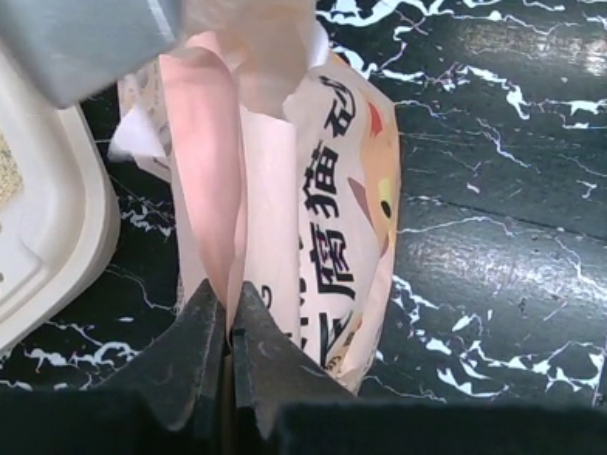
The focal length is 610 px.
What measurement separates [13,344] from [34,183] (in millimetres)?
98

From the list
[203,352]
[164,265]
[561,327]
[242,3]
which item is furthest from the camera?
[164,265]

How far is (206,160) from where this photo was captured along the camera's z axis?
12.6 cm

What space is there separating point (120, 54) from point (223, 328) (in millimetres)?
123

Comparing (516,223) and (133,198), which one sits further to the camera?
(133,198)

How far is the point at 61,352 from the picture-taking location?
1.364 ft

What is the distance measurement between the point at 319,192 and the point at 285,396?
5.41 inches

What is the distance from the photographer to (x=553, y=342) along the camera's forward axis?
366 millimetres

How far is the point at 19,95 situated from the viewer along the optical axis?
0.327 m

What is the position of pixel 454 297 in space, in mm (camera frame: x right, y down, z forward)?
(91, 43, 379)

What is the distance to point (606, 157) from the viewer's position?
1.240 ft

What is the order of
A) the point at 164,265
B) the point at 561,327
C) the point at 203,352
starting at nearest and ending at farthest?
the point at 203,352 < the point at 561,327 < the point at 164,265

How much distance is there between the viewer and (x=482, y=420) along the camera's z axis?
3.5cm

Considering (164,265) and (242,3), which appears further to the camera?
(164,265)

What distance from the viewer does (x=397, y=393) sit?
376 millimetres

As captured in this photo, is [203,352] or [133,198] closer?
[203,352]

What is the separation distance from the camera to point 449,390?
0.371m

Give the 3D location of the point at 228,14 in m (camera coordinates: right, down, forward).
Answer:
(-0.024, -0.067, 0.186)

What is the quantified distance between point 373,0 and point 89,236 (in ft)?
0.811

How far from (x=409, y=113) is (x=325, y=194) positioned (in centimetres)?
20.3

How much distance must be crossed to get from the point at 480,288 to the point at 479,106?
11.5 centimetres

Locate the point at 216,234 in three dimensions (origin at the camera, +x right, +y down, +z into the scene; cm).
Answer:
(-1.8, 0.1, 12.5)

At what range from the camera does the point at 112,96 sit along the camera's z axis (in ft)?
1.444
